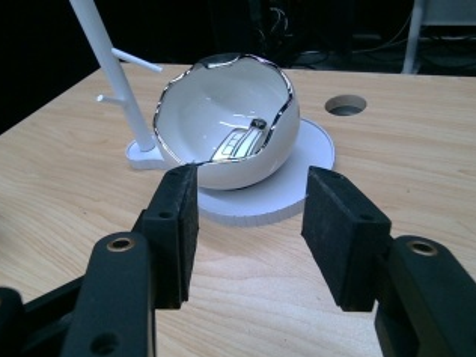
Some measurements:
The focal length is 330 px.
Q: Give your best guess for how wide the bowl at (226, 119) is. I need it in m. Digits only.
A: 0.135
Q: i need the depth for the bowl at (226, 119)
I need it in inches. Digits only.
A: 14.0
